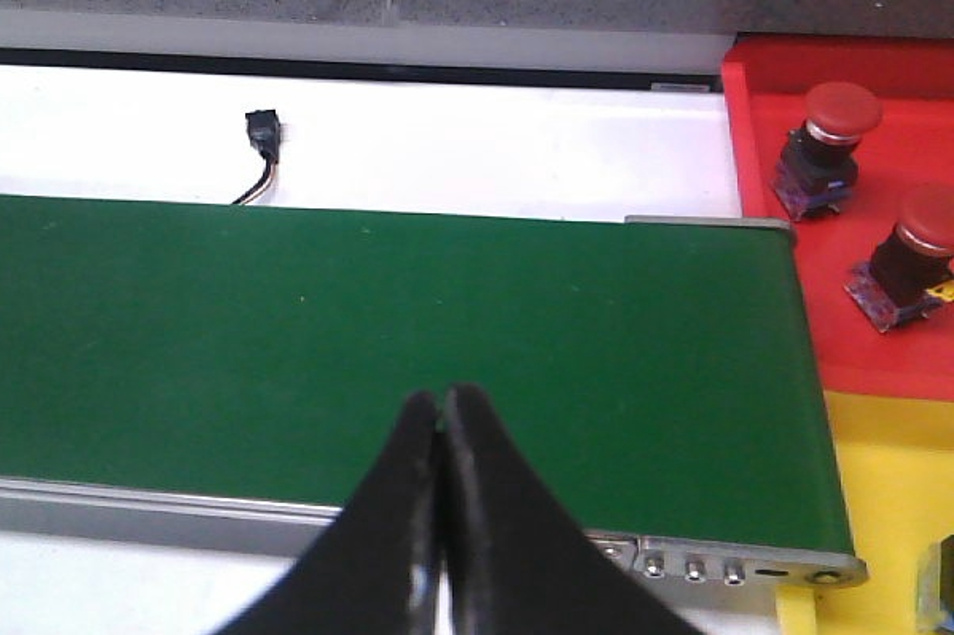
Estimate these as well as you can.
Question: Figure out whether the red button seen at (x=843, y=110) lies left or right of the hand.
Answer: right

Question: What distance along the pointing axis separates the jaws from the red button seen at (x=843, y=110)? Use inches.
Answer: 12.0 inches ahead.

